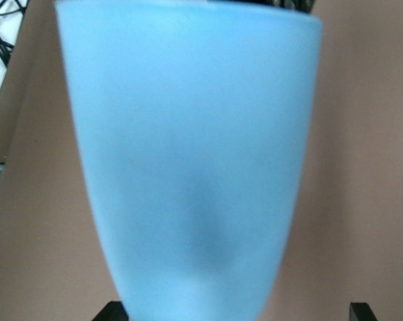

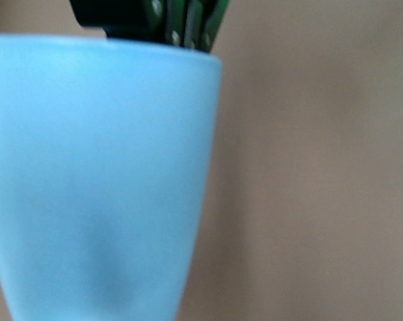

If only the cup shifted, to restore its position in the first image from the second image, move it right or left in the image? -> Right
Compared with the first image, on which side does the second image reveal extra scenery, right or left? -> Right
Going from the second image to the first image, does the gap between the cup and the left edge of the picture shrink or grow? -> Grow
